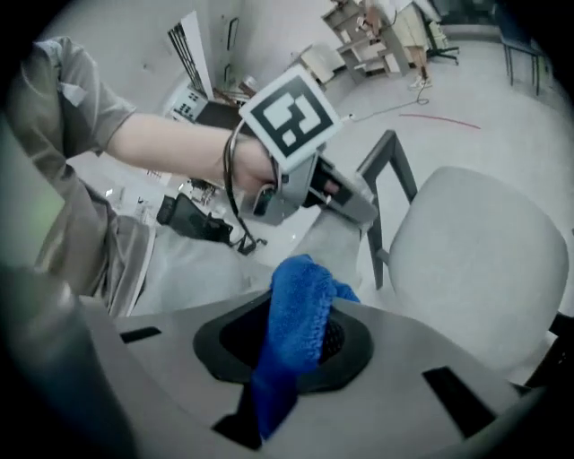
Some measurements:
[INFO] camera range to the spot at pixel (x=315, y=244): 16 centimeters
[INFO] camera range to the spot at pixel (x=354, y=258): 21 centimeters
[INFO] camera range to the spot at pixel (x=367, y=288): 63 centimeters
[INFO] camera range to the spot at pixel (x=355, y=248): 20 centimeters
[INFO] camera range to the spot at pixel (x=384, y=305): 53 centimeters
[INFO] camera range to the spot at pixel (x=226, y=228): 126 centimeters
